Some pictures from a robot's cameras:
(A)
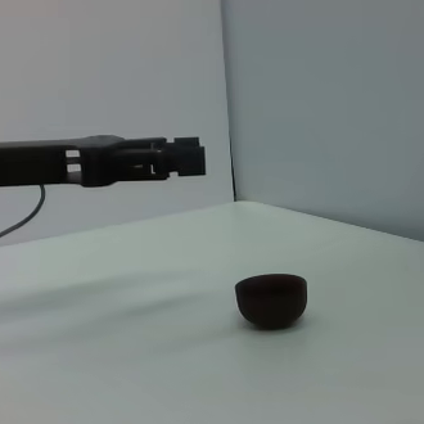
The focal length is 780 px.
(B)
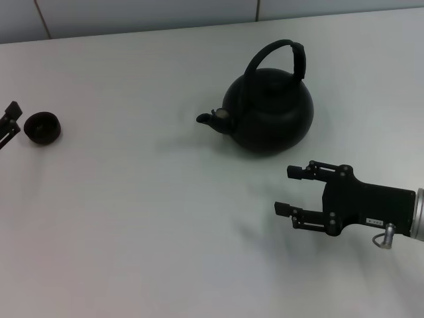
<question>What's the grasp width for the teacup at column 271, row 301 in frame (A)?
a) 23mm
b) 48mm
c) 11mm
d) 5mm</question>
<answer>b</answer>
